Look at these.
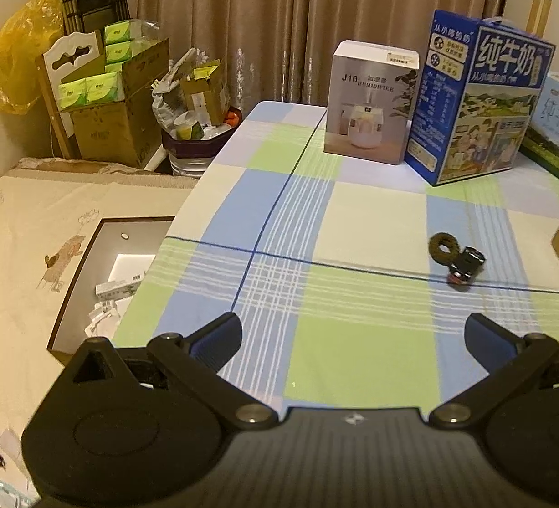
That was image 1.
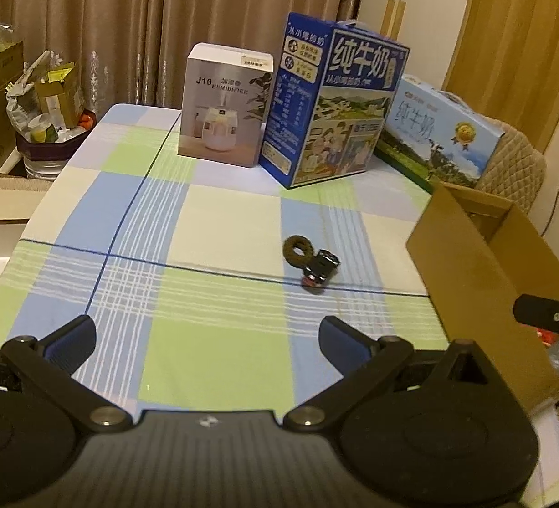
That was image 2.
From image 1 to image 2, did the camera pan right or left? right
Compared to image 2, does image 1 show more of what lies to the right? no
